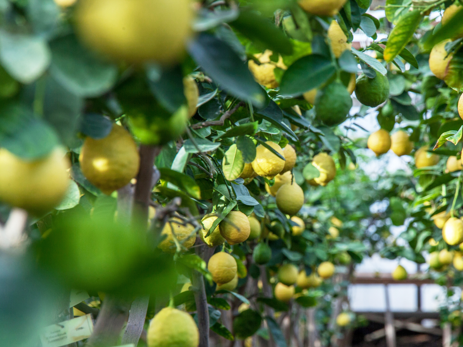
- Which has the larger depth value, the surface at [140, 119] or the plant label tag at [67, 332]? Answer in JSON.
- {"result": "plant label tag at [67, 332]"}
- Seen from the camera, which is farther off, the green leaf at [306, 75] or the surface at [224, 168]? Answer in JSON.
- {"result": "surface at [224, 168]"}
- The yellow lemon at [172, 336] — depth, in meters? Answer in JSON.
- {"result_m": 0.900}
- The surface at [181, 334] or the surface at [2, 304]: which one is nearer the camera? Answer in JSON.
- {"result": "surface at [2, 304]"}
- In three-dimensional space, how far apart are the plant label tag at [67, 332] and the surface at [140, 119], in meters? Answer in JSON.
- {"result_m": 0.419}
